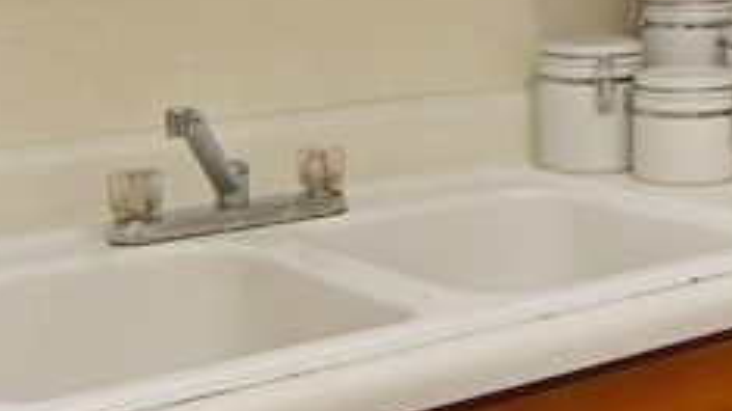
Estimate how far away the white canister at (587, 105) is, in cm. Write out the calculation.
Edge pixels: (587, 36), (587, 174)
True span ~ 17.3 cm
Apparent span = 174 - 36 = 138 px
Focal length ~ 1580 px
Depth = focal length * true span / apparent span = 1580 * 17.3 / 138 = 198.1 cm
